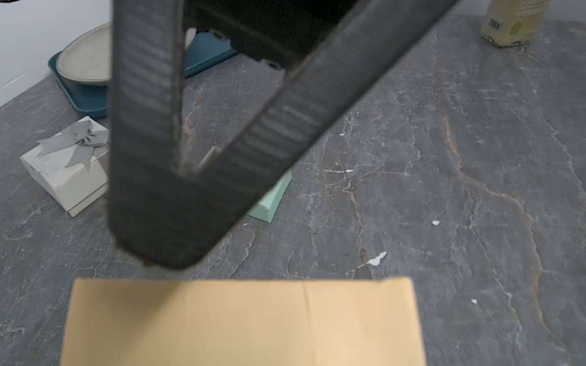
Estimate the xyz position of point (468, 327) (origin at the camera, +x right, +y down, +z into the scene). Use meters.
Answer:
(0.101, 0.079, 0.228)

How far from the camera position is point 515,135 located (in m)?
0.342

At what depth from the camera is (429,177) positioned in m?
0.310

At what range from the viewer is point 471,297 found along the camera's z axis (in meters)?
0.241

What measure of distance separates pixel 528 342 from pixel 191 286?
220 millimetres

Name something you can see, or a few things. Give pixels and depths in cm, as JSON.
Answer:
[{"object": "tan cardboard box", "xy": [234, 347], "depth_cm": 7.5}]

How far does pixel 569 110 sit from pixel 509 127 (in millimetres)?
61

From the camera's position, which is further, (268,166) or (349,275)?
(349,275)

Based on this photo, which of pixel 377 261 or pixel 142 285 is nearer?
pixel 142 285

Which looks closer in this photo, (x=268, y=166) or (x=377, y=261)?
(x=268, y=166)

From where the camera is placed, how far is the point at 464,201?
0.292m

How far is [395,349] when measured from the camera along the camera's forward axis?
0.080m

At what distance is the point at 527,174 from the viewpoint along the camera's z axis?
30.9 centimetres

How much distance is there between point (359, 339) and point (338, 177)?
0.238 m

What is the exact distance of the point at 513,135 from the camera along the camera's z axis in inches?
13.45

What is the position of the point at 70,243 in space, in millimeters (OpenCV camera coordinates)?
(-189, 48, 274)

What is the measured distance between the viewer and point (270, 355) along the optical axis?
0.076m

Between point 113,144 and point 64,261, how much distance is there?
270mm
